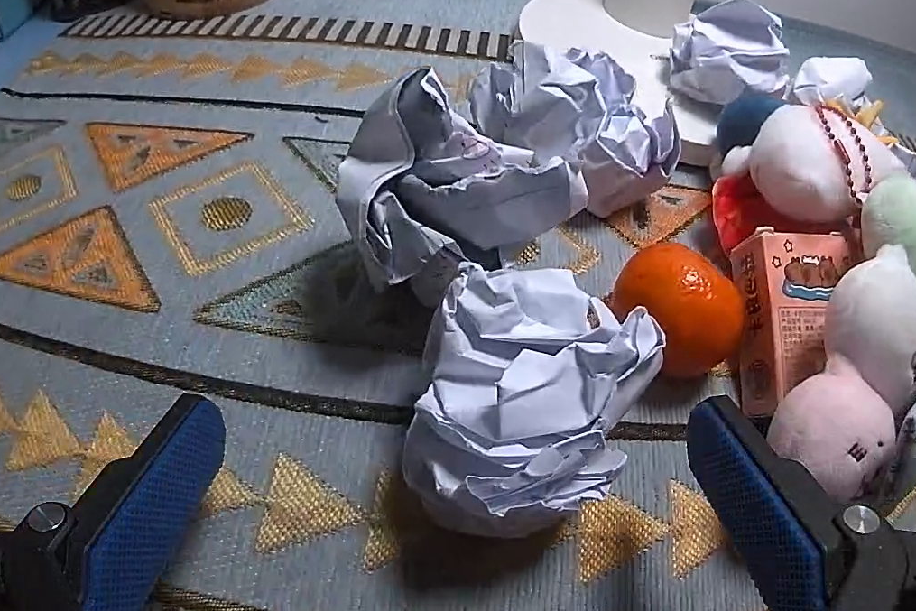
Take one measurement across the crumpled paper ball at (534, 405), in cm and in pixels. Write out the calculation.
Physical size ≈ 4.0 cm
Edge pixels: (427, 382), (617, 423)
Size in pixels = √((617 - 427)² + (423 - 382)²) = 194 px
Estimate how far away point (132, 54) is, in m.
0.252
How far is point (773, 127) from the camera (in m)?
0.171
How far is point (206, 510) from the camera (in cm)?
11.8
